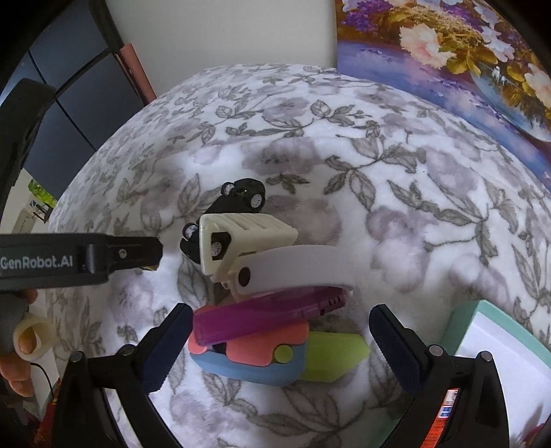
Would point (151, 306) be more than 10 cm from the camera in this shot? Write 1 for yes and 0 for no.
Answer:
1
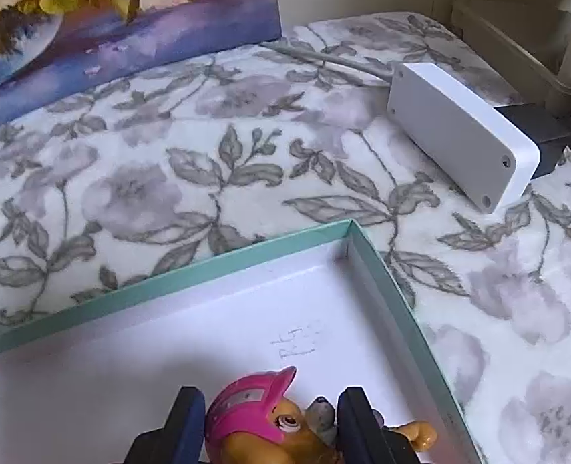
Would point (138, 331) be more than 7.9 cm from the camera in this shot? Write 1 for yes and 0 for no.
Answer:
1
